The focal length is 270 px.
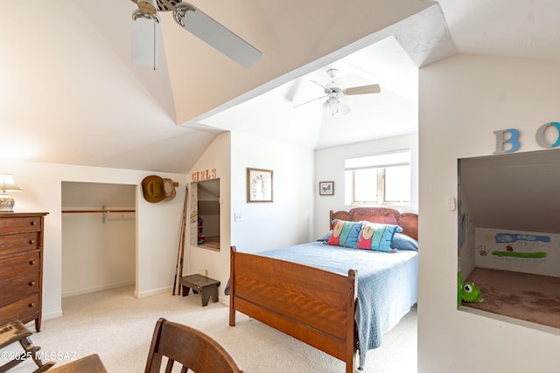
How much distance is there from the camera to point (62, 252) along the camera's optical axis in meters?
3.68

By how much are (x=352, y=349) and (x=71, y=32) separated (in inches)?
124

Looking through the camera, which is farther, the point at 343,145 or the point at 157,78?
the point at 343,145

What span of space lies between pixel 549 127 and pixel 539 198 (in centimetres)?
82

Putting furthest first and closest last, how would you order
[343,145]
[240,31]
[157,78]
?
1. [343,145]
2. [157,78]
3. [240,31]

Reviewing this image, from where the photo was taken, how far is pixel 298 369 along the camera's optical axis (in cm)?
211

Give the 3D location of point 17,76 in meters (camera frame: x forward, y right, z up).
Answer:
(2.20, -2.16, 0.91)

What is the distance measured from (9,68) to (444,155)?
324 cm

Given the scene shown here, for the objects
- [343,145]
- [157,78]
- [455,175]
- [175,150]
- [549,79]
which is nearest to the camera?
[549,79]

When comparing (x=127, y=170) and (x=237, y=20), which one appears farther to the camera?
(x=127, y=170)

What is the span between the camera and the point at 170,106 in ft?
9.74

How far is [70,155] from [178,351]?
322cm

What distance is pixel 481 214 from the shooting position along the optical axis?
2078mm

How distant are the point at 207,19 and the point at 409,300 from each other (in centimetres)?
286

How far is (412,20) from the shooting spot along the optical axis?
1.19m

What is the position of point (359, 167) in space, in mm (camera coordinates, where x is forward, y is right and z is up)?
(4270, 1263, 307)

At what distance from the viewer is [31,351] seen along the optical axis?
6.71 feet

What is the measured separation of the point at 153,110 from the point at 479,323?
3.27 metres

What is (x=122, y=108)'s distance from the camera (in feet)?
9.16

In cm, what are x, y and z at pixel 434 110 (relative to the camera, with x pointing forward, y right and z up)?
(157, 91, 45)

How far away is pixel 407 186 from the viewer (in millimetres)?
3764

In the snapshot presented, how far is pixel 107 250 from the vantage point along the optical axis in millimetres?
4047

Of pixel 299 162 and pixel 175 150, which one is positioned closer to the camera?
pixel 175 150
